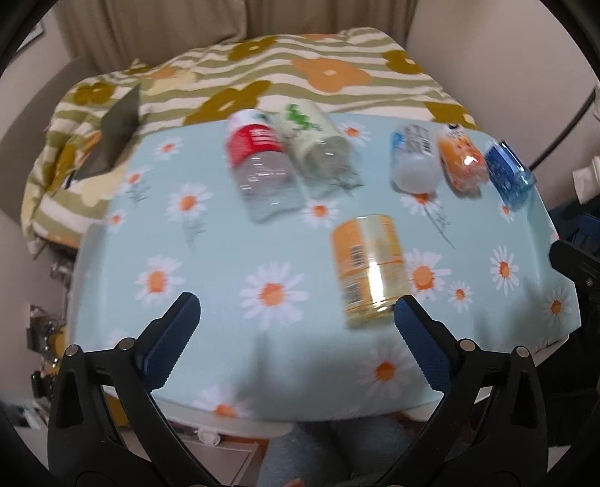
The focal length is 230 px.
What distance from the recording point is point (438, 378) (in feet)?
0.199

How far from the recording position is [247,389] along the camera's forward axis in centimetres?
17.2

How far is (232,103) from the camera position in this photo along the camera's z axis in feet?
2.110

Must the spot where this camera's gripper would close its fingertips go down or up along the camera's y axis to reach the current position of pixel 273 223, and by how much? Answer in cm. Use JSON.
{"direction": "up", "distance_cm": 4.1}

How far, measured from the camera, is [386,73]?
71.8 centimetres

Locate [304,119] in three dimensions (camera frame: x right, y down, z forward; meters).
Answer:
(0.006, -0.121, 0.236)

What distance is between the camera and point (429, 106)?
1.578 ft

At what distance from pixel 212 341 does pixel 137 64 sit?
1.811 m

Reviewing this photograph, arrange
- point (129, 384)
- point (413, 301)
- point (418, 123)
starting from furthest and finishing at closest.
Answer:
point (418, 123) → point (413, 301) → point (129, 384)

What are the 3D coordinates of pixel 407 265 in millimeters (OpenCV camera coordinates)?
(113, 38, 221)

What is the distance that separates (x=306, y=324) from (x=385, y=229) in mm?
110

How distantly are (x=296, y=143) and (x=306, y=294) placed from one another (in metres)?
0.156

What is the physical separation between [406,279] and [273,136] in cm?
19.4

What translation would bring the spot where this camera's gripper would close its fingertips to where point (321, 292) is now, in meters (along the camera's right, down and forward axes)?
(0.022, 0.026, 0.083)

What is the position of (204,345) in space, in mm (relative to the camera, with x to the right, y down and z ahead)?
(-91, 113, 192)

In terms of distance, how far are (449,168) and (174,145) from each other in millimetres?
407

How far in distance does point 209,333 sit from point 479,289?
297 mm

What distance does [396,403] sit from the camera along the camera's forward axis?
0.157 metres

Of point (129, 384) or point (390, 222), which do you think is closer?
point (129, 384)

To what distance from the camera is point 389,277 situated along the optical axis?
0.525ft

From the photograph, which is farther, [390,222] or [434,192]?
[434,192]

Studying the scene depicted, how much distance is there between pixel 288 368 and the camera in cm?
18.1

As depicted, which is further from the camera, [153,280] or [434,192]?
[434,192]

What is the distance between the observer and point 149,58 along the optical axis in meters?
0.990

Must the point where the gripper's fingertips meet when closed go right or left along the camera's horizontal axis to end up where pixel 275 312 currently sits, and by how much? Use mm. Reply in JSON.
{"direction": "left", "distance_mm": 22}

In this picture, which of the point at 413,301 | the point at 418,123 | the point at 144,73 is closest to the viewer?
the point at 413,301

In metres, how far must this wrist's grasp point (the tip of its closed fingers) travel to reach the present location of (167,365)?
0.083
